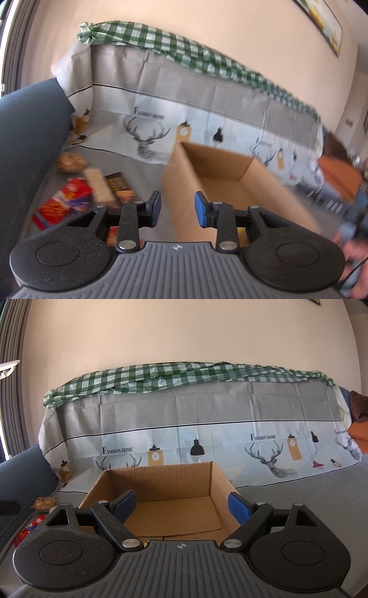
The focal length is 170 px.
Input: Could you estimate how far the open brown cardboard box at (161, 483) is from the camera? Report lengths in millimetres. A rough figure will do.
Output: About 435 mm
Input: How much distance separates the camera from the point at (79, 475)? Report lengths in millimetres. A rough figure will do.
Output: About 618 mm
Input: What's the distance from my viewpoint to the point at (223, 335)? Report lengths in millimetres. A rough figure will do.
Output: About 738 mm
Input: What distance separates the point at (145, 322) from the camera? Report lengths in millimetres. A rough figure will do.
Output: About 704 mm
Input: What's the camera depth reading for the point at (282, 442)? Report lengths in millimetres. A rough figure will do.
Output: About 679 mm
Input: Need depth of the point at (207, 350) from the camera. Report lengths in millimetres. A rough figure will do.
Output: About 750 mm
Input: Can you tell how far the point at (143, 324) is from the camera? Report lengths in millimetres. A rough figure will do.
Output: About 706 mm
